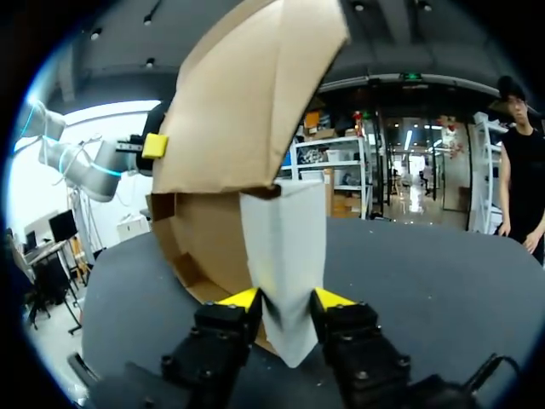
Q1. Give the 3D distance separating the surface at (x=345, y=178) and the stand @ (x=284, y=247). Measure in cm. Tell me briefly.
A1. Roughly 270.8 cm.

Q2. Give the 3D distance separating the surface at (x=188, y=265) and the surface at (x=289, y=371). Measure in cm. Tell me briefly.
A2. Roughly 19.1 cm.

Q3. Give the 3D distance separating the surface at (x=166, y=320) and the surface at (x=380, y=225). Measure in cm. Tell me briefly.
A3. Roughly 51.2 cm.

